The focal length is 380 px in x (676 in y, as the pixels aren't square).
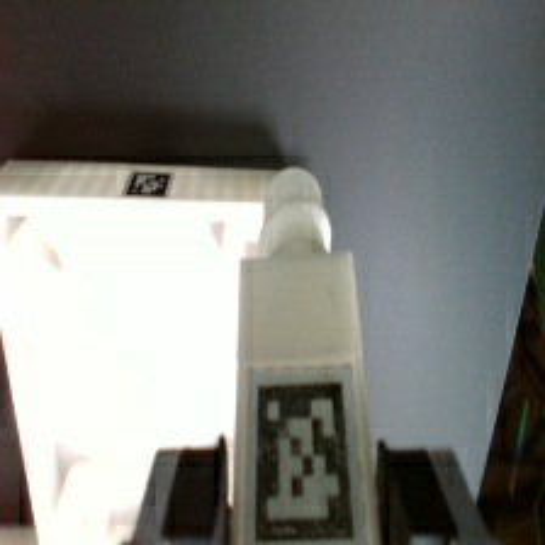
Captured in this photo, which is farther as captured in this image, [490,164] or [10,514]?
[10,514]

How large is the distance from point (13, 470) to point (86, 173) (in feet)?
0.47

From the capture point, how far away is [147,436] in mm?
271

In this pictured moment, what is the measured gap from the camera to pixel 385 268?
0.26 m

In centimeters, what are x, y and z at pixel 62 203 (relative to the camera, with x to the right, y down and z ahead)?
(-11.7, -2.0, 21.0)

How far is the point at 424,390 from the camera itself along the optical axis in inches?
11.32

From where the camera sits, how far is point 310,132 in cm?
23.2

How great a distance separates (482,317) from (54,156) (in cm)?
28.7

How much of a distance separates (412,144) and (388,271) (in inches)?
1.96

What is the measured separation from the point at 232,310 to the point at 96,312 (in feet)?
0.28

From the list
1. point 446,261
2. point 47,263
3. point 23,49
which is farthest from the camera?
point 446,261

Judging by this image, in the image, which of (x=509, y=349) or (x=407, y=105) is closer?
(x=407, y=105)

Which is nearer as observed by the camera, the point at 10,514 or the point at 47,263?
the point at 47,263

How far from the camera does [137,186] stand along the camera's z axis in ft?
0.71

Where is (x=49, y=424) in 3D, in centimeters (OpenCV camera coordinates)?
(-15.3, 5.9, 26.0)

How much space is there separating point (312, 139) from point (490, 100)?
4.34 inches

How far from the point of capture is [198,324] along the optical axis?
0.25 meters

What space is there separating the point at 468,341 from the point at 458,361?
11 mm

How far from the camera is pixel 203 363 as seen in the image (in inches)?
10.28

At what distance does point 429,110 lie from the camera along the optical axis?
0.772 feet

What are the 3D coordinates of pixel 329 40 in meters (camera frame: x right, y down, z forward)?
(0.030, -0.074, 0.220)

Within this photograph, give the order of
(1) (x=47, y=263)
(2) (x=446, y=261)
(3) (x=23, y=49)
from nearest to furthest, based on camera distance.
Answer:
(3) (x=23, y=49), (1) (x=47, y=263), (2) (x=446, y=261)

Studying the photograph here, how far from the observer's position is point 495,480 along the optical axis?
3.143ft
